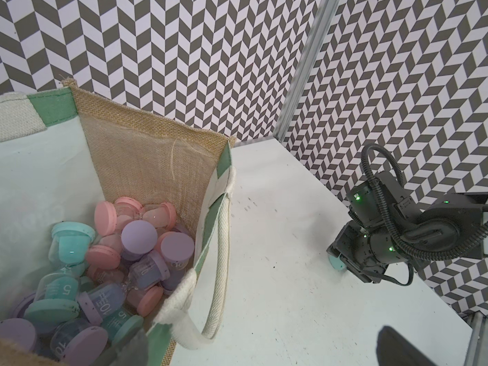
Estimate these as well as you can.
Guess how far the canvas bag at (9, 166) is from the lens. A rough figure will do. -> 23 cm
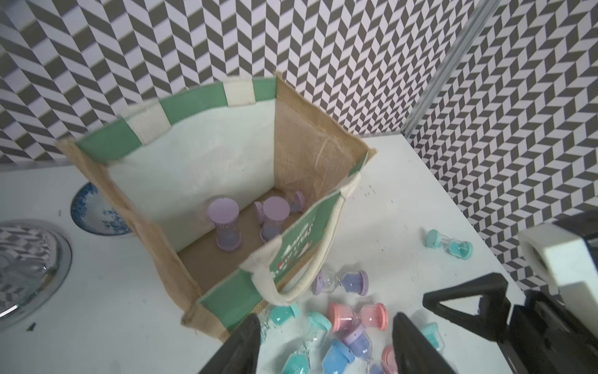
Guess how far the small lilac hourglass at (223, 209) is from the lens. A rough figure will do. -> 32 cm
